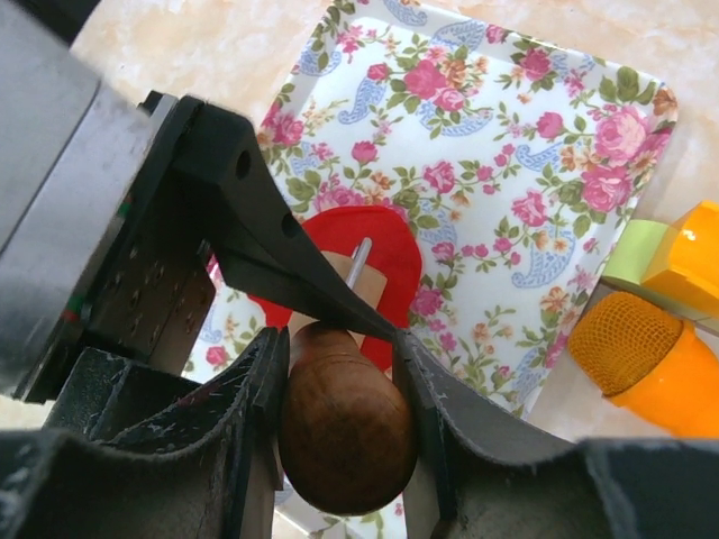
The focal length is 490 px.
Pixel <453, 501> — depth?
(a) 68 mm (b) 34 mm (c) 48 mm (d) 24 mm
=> a
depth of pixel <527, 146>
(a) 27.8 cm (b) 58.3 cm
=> a
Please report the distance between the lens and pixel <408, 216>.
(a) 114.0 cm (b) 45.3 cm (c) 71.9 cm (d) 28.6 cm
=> d
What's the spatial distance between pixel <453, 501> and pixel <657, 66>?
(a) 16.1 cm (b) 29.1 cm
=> b
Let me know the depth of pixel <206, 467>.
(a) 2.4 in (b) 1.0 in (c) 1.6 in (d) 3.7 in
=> a
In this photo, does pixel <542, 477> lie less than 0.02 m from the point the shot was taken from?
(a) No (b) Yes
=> a
